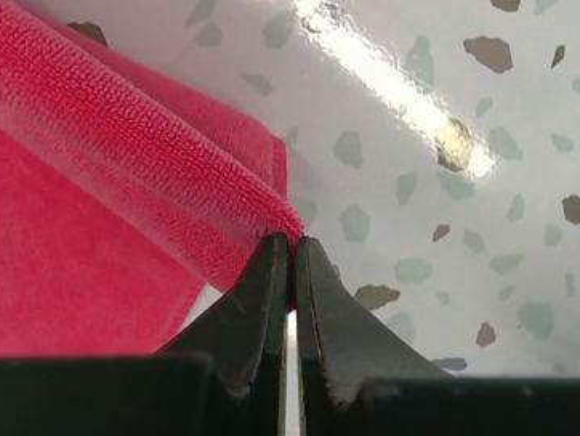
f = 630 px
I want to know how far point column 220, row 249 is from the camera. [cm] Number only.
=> 15.7
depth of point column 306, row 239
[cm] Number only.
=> 14.0
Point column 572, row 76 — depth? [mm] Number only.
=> 241
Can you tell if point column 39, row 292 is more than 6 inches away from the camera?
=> Yes
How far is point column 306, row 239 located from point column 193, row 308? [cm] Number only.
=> 12.0
